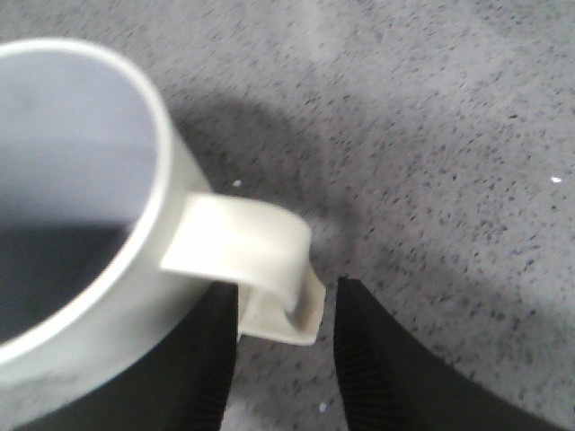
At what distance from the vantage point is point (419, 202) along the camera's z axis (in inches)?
7.41

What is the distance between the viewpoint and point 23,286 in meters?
0.160

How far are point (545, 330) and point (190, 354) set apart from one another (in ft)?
0.452

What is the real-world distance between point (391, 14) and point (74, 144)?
17.9 centimetres

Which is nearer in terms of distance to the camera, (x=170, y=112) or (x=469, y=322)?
(x=469, y=322)

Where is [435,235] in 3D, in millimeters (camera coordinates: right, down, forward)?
(61, 12, 181)

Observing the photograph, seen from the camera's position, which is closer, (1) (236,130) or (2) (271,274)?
(2) (271,274)

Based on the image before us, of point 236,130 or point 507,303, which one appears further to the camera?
point 236,130

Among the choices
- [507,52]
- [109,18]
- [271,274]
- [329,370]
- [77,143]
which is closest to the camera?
[271,274]

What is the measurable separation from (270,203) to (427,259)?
0.231ft

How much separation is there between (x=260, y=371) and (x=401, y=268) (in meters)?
0.067

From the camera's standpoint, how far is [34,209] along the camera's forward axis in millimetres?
155

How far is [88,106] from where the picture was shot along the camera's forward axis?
12.9 centimetres

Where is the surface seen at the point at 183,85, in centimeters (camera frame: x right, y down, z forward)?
(-5.4, -6.4, 23.6)

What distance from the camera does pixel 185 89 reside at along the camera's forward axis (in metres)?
0.235

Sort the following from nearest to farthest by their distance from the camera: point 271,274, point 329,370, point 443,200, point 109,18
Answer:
1. point 271,274
2. point 329,370
3. point 443,200
4. point 109,18

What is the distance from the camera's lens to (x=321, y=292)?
0.524ft

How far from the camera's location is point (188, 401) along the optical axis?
0.205 ft

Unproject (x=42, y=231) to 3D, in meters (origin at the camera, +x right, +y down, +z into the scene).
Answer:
(-0.088, 0.010, 0.162)

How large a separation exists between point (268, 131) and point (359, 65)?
59 millimetres

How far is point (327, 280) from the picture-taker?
0.179m

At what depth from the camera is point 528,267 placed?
0.557 ft

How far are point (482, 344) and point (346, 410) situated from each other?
0.266 ft
